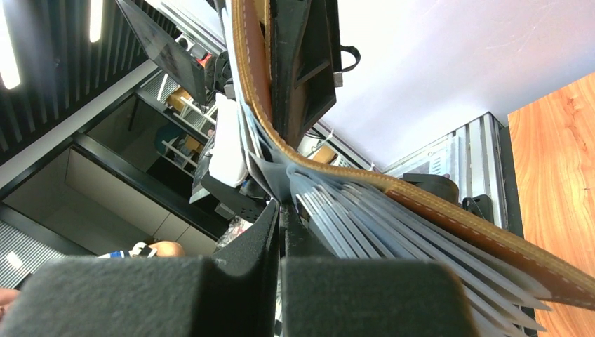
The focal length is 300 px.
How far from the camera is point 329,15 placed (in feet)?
0.578

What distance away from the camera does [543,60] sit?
0.490 m

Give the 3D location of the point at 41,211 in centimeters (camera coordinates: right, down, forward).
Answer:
(-315.7, 55.9, 371.7)

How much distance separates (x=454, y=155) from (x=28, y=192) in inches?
170.13

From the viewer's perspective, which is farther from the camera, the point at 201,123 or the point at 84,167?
the point at 201,123

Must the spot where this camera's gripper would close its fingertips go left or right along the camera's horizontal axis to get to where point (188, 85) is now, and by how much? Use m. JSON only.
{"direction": "left", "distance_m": 0.258}

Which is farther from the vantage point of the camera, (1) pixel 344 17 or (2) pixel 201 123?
(2) pixel 201 123

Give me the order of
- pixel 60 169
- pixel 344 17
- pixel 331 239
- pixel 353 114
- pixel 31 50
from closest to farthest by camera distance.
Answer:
pixel 331 239
pixel 344 17
pixel 353 114
pixel 31 50
pixel 60 169

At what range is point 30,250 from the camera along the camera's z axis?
3.094 metres

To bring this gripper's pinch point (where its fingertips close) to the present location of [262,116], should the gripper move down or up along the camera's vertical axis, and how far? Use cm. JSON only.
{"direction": "up", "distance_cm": 4.0}

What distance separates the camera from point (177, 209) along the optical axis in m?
4.119

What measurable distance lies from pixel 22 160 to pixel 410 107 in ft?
13.186

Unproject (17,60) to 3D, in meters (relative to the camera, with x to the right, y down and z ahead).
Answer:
(-2.307, -0.883, 2.495)

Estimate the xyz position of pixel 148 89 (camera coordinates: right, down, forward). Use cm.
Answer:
(-211.9, -111.7, 434.8)

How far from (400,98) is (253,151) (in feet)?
1.911

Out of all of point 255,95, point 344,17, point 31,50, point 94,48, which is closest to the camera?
point 255,95

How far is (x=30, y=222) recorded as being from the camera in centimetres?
324.2

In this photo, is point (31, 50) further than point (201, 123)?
No

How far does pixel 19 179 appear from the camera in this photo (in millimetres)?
3089

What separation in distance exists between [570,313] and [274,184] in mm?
357

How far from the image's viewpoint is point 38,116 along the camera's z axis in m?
3.190

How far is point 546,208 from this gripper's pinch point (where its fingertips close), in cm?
40.1

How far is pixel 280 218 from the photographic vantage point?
0.117 meters

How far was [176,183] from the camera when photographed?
15.004 ft

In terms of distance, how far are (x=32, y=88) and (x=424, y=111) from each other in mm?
3654

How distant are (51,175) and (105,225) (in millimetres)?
911

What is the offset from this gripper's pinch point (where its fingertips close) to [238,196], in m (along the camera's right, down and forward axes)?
(-0.081, 0.027, 0.316)
